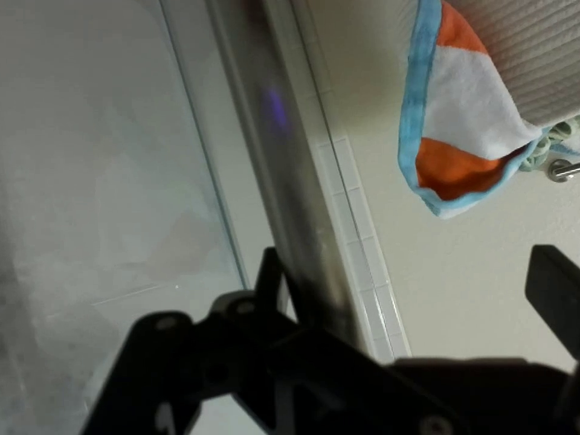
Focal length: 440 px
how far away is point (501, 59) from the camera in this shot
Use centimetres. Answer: 39 cm
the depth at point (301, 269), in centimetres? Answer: 13 cm
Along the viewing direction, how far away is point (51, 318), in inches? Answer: 7 in
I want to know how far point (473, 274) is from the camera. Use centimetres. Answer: 93 cm
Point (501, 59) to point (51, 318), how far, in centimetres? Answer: 40 cm
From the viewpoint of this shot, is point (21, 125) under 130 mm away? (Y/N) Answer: N
